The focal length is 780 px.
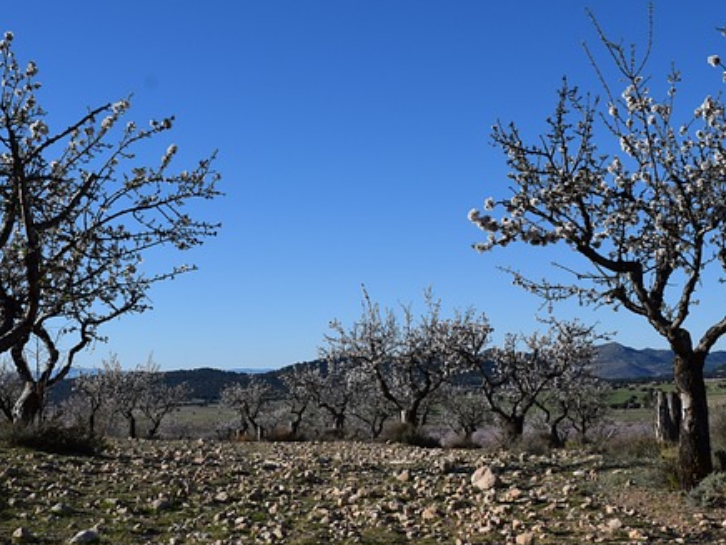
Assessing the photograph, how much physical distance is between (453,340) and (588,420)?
20710 mm

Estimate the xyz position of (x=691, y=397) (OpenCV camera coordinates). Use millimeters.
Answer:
(5392, 2053, 13148)

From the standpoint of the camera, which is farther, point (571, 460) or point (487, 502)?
point (571, 460)

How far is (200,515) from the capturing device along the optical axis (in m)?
11.8

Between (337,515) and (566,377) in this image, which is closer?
(337,515)

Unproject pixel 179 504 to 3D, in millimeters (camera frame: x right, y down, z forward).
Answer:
(-3039, 3820, 12714)

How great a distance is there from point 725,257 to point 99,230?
10972mm

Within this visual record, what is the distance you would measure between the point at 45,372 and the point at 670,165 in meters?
18.8

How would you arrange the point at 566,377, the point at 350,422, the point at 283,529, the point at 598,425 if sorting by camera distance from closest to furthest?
1. the point at 283,529
2. the point at 566,377
3. the point at 598,425
4. the point at 350,422

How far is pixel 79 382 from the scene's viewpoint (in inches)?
2298

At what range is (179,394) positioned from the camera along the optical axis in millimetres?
67788

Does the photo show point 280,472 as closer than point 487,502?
No

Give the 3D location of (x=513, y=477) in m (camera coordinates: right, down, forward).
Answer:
(2.94, 4.02, 15.51)

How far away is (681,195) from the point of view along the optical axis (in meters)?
13.0

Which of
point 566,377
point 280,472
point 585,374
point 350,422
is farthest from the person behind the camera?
point 350,422

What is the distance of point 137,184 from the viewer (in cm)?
1416

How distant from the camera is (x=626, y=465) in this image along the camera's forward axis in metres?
16.0

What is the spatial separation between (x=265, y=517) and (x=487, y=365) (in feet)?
91.8

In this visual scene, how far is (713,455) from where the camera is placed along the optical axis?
14.1 meters

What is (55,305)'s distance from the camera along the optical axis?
15.3 m

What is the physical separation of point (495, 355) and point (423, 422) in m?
4.87

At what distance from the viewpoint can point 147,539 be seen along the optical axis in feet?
33.4

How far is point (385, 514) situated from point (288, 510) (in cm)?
157
